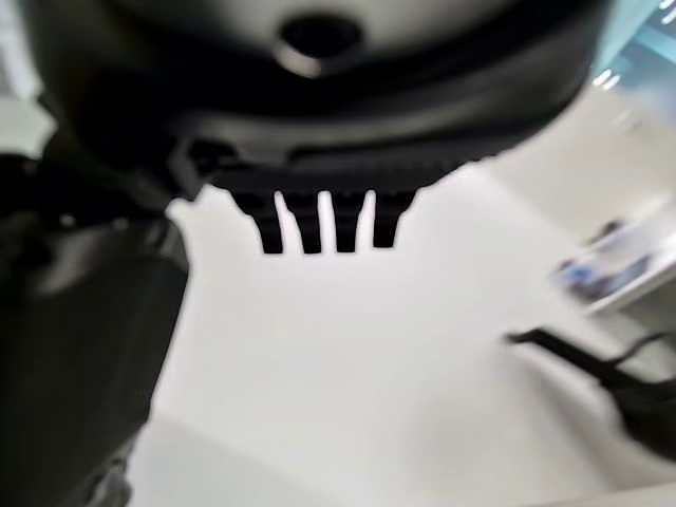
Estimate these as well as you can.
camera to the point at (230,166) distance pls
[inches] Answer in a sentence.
The point at (230,166) is at a depth of 2.5 inches.
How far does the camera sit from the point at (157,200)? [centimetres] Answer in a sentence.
The camera sees the point at (157,200) at a depth of 6.1 centimetres.
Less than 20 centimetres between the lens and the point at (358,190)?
Yep
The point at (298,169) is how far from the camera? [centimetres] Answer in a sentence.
The distance from the camera to the point at (298,169) is 6.5 centimetres.
